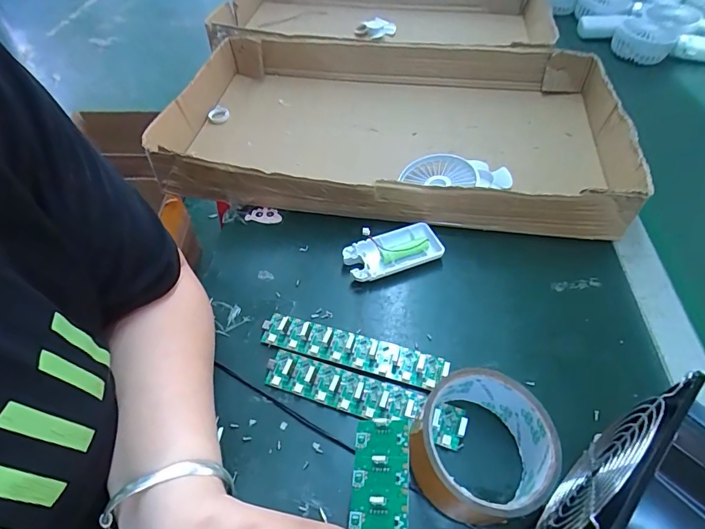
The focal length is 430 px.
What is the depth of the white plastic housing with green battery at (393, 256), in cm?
42.9
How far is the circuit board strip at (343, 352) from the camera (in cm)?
36.1
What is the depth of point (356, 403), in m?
0.327
